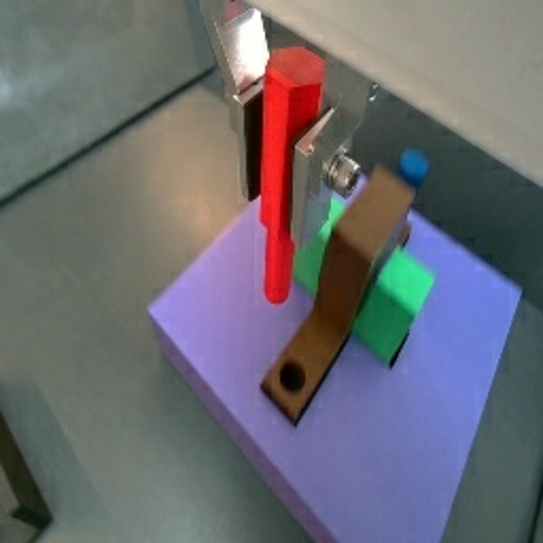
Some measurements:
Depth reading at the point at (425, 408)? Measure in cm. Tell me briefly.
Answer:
About 23.8 cm from the camera.
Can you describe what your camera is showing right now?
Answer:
A metal gripper is holding a red peg with a hexagonal top above a purple base that has brown and green blocks on it, all on a grey surface.
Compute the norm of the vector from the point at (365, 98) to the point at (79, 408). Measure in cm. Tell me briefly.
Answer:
Looks like 28.7 cm.
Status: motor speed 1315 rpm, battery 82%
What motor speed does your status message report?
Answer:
The motor speed is reported as 1315 rpm.
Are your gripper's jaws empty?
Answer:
No, they're holding a red part.
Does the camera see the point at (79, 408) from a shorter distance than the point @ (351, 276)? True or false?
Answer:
False
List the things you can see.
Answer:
Metal gripper jaws, red peg, purple base, brown bracket with a hole, green block, blue peg, grey surface
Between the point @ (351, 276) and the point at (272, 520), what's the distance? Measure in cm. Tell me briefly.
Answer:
Approximately 15.1 cm.
